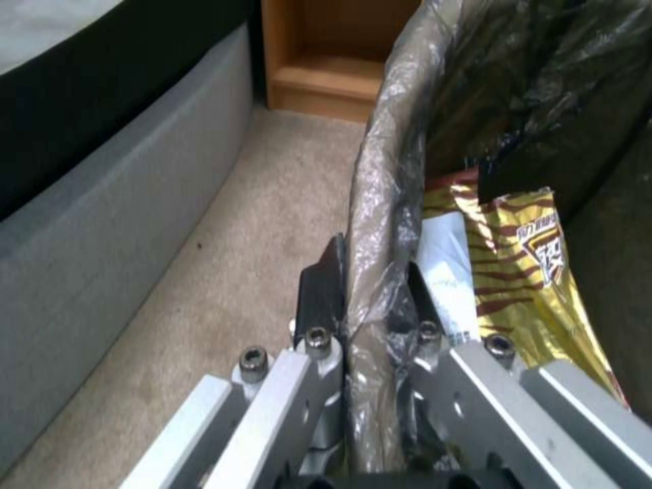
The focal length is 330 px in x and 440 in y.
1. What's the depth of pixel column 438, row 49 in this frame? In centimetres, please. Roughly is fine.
~14 centimeters
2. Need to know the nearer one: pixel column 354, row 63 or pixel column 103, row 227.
pixel column 103, row 227
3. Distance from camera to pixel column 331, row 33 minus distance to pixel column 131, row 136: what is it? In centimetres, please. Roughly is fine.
~61 centimeters
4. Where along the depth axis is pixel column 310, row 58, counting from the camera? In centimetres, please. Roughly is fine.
~101 centimeters
